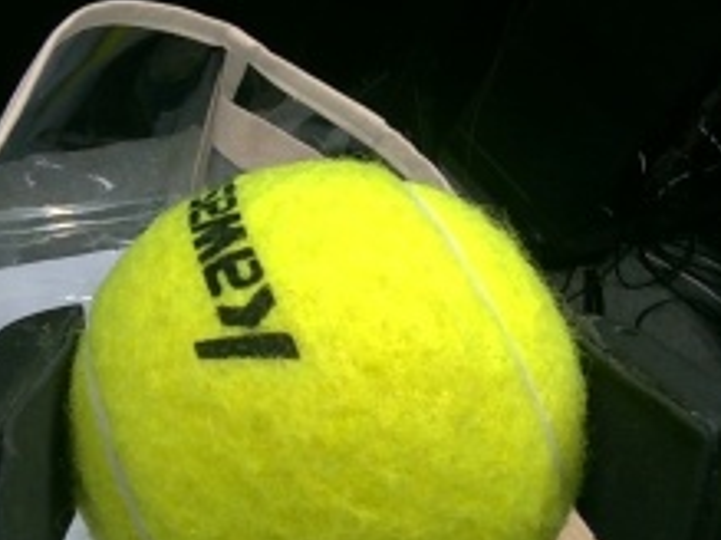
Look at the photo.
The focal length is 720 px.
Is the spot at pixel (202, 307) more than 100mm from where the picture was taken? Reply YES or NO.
NO.
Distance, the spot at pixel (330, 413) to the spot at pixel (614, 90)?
Just about 1499mm.
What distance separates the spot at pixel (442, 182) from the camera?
About 286mm from the camera.
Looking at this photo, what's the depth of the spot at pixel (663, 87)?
Somewhere near 1436mm.
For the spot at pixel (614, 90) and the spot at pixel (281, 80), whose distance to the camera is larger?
Farther: the spot at pixel (614, 90)
